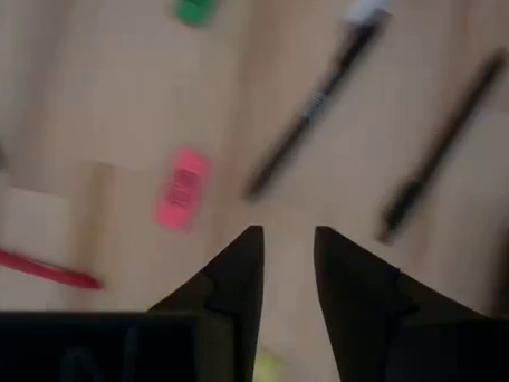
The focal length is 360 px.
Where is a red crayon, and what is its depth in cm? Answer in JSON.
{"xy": [30, 267], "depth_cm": 22.6}
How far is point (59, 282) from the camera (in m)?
0.23
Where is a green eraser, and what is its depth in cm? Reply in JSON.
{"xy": [200, 0], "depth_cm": 22.2}
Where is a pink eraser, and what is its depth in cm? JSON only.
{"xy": [182, 189], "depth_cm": 22.7}
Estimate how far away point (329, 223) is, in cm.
23.5
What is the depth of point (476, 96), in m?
0.23
